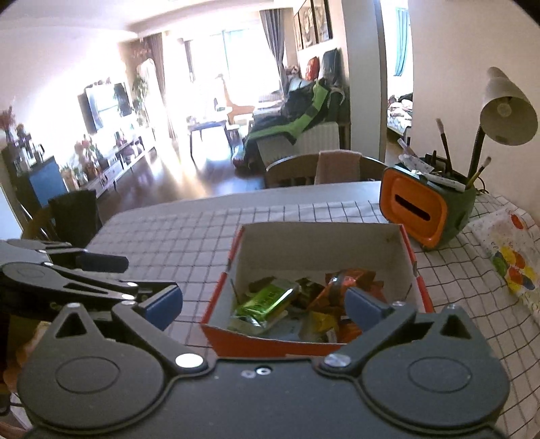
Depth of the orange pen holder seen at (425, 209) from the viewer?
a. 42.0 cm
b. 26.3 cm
a
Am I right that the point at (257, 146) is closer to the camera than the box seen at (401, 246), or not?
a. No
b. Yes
a
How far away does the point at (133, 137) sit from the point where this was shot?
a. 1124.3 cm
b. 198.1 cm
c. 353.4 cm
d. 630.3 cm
c
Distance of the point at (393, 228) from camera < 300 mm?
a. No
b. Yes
a
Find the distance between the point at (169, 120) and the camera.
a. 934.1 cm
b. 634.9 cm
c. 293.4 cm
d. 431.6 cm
d
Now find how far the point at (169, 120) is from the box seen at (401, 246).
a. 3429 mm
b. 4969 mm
b
